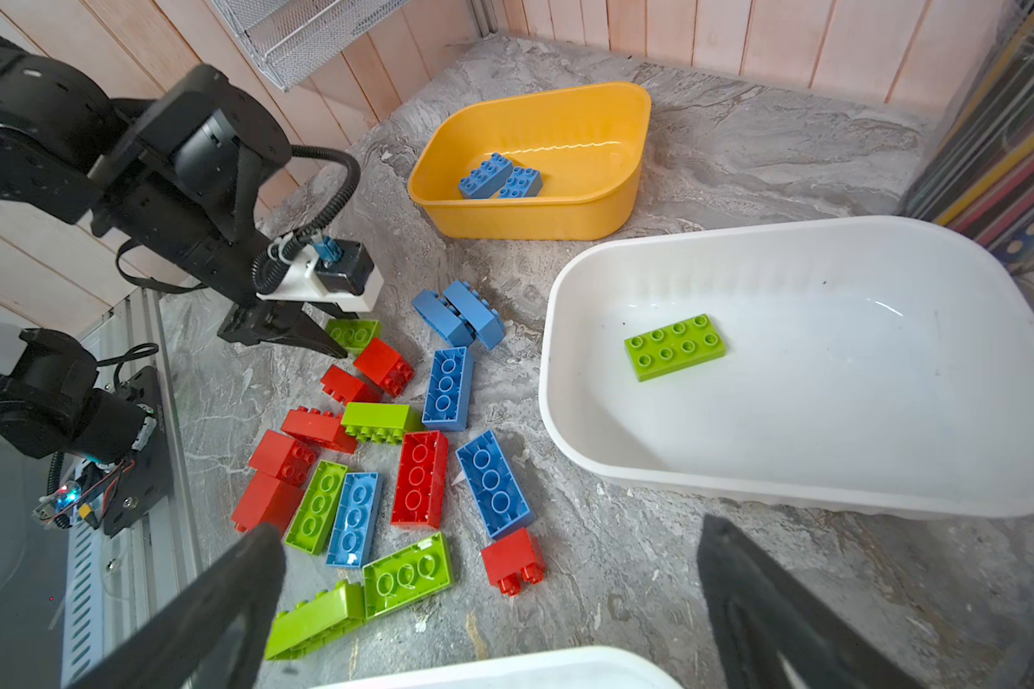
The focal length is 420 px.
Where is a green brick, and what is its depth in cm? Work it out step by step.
Pixel: (683, 344)
Edge pixels: (631, 361), (717, 333)
Span in the image = √((717 - 631)² + (361 - 333)²) = 90 px
Real span ≈ 6.4 cm
Depth = focal length · real span / span in the image = 420 · 6.4 / 90 = 29.9 cm
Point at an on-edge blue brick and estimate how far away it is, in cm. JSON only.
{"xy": [364, 483], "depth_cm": 34.6}
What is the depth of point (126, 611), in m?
0.364
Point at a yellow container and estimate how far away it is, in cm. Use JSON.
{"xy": [573, 132], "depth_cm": 48.4}
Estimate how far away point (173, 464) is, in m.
0.445
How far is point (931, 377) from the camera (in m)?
0.257
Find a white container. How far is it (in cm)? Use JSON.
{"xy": [888, 394], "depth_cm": 26.1}
